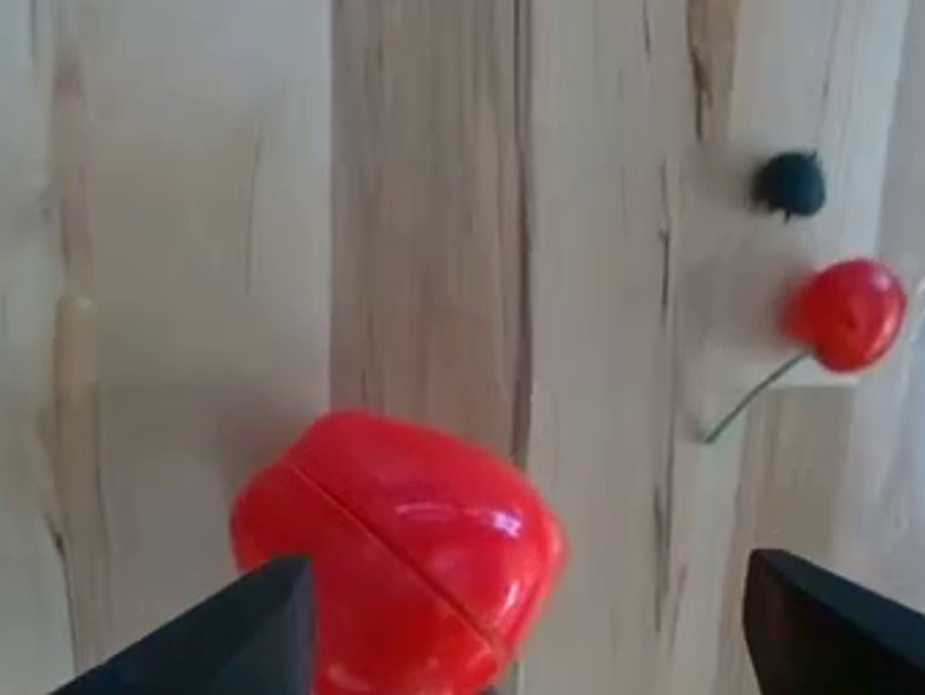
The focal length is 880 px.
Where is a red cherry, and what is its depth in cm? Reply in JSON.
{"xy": [847, 306], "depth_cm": 19.2}
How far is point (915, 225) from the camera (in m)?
0.214
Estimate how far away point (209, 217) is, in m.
0.165
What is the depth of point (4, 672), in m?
0.173
